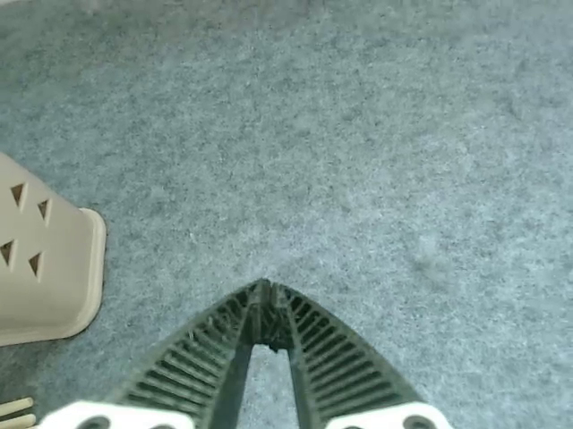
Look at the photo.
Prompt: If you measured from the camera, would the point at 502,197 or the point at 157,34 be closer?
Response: The point at 502,197

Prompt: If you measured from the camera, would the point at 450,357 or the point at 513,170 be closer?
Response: The point at 450,357

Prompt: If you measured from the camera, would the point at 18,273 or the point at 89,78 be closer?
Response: The point at 18,273

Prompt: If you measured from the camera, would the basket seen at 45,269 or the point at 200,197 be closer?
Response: The basket seen at 45,269

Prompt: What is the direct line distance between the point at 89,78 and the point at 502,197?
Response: About 10.8 in

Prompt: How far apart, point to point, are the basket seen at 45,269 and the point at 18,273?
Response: About 0.6 in

